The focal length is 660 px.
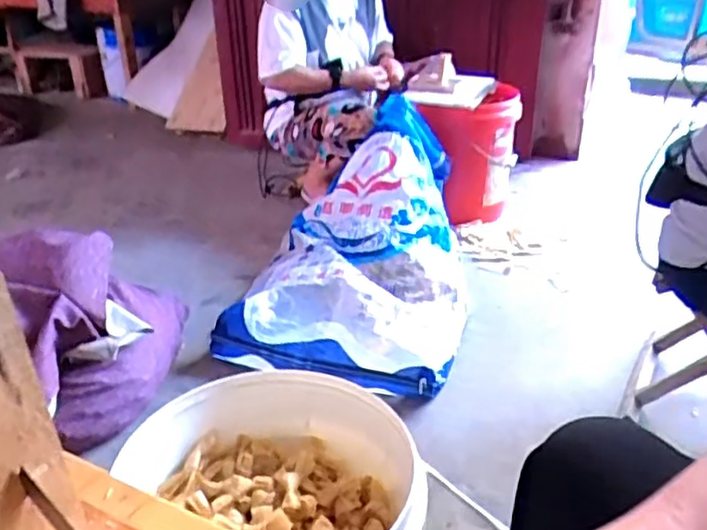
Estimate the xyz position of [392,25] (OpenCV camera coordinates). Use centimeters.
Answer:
(13.1, -80.5, 221.4)

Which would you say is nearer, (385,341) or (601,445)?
(601,445)

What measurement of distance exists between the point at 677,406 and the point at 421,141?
34.60 inches

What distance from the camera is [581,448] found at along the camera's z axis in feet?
1.762

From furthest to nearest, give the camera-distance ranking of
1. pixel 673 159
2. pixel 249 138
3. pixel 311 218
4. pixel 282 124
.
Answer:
pixel 249 138, pixel 282 124, pixel 311 218, pixel 673 159

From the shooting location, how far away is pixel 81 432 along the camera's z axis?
1114mm

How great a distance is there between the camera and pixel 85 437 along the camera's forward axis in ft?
3.671

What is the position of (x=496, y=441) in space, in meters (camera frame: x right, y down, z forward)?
(0.254, 0.313, 1.168)

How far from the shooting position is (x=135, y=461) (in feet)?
2.514

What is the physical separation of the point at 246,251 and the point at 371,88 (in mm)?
622

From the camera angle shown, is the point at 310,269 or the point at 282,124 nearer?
the point at 310,269

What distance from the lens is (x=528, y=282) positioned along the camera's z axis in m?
1.693

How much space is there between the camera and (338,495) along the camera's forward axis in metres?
0.713

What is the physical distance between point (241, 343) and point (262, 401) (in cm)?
55.1

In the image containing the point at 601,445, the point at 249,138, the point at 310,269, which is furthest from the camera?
the point at 249,138

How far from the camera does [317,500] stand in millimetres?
694

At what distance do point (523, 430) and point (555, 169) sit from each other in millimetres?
1517

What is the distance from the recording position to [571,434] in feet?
1.771

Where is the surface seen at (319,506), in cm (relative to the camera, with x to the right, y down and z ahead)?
(-3.5, 25.3, 69.2)

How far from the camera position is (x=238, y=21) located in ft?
7.547

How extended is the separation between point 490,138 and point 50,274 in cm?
130.0

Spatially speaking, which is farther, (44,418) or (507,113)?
(507,113)

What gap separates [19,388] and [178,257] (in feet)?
4.671
